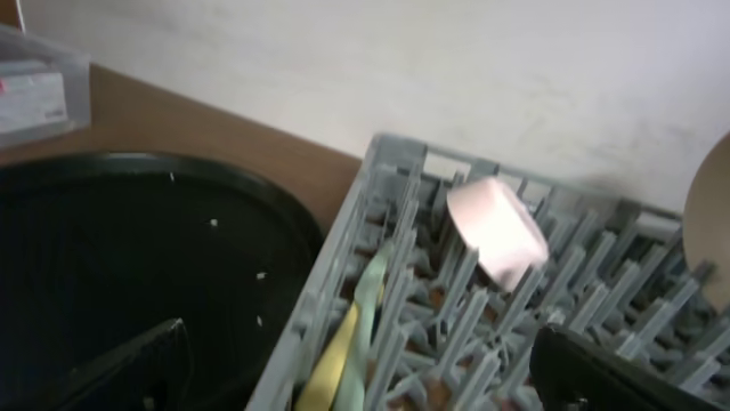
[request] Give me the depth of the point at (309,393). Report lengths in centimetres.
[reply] approximately 22.7 centimetres
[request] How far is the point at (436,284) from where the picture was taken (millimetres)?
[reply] approximately 373 millimetres
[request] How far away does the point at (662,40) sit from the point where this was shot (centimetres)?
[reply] approximately 45.7 centimetres
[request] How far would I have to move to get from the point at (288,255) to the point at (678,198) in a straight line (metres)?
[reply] approximately 0.544 metres
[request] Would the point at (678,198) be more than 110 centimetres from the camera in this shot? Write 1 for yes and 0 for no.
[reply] 0
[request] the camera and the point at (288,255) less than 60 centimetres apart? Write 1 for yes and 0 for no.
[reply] 1
